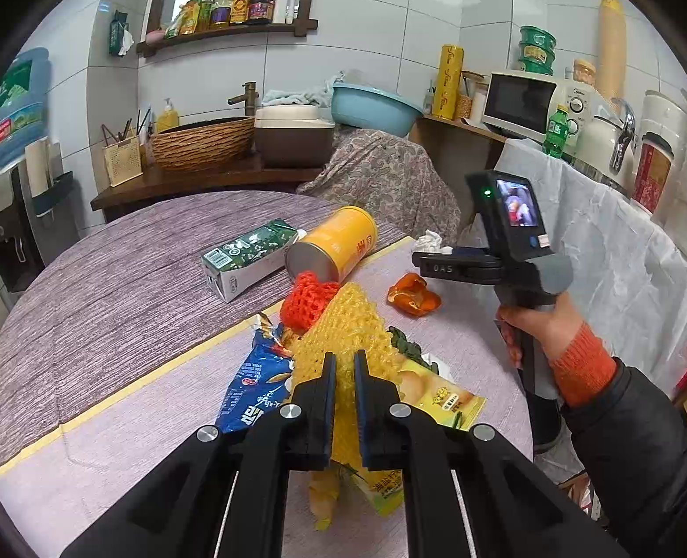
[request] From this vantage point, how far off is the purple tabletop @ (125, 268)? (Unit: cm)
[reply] 30.3 cm.
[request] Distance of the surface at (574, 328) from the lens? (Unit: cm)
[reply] 16.4 cm.
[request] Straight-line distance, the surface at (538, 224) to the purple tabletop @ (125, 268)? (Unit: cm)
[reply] 50.9 cm.
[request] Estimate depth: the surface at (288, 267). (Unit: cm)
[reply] 30.1 cm.
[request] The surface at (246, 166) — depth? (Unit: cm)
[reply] 72.4 cm.
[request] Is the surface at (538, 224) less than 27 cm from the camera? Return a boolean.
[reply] True
